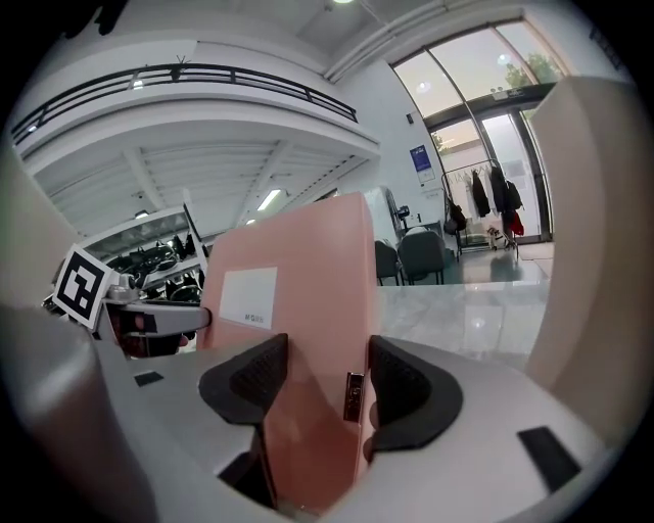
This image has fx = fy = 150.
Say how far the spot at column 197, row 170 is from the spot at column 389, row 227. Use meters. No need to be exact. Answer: 3.39
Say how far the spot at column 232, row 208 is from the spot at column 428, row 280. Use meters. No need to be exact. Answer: 4.77
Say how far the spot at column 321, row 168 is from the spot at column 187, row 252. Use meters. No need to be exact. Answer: 3.14
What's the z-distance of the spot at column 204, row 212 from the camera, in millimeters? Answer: 3146
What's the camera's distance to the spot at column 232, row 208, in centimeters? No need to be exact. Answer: 372
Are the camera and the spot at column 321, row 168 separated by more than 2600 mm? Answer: Yes
